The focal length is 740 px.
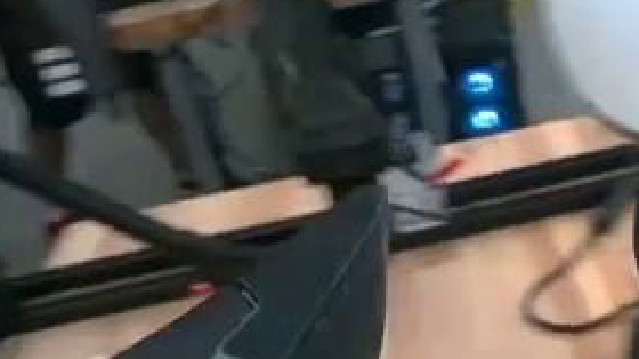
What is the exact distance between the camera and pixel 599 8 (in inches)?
13.29

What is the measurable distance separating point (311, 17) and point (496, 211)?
48.9 cm

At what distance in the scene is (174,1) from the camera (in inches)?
70.46

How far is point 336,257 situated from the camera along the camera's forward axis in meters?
0.083

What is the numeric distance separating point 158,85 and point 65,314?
118.2 centimetres

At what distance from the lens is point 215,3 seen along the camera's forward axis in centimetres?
172.7

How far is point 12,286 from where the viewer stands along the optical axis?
0.816 meters

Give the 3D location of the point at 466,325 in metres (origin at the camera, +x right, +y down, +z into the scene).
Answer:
(0.126, 0.124, 0.633)

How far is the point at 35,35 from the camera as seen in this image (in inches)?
11.45

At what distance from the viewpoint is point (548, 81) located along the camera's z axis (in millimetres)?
2760

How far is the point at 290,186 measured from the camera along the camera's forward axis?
2.972ft

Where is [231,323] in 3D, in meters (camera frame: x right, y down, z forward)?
(-0.007, 0.013, 0.071)

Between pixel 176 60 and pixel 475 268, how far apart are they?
1.270m

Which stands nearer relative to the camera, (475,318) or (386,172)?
(475,318)

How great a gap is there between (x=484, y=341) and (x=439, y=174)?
0.229 m

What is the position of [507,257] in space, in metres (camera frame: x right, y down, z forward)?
(0.178, 0.073, 0.691)

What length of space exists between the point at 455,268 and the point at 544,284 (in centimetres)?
8.9

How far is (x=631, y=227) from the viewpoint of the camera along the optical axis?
673 millimetres

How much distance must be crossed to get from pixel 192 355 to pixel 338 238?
0.089 ft
